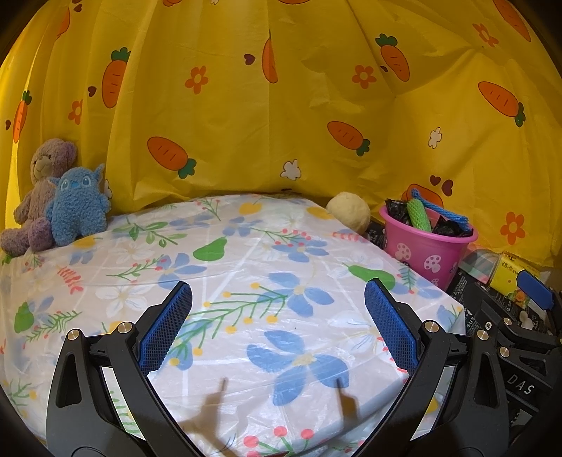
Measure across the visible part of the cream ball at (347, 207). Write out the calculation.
True size ~ 13.5 cm
Edge pixels: (333, 196), (369, 224)
Apparent size = sqrt((369 - 333)**2 + (224 - 196)**2) = 46 px
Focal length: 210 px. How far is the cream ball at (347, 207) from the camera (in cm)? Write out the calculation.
Depth = focal length * true size / apparent size = 210 * 13.5 / 46 = 61.6 cm
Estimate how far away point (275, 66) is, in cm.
44.9
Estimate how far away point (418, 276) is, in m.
0.315
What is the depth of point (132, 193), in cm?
44.9
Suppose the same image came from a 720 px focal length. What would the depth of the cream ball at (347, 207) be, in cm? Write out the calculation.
Depth = focal length * true size / apparent size = 720 * 13.5 / 46 = 211.3 cm
